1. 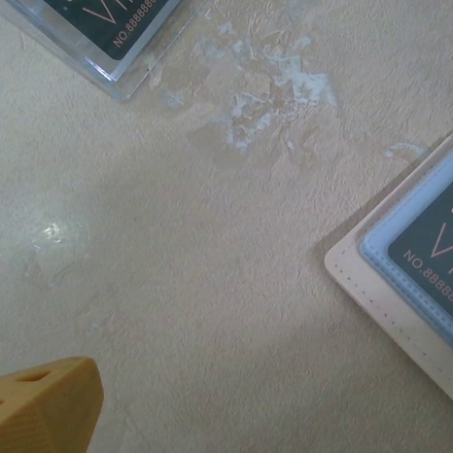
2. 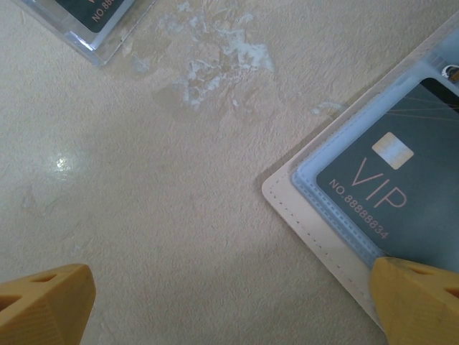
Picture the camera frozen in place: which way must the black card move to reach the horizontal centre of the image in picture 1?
Right
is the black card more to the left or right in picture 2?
Right
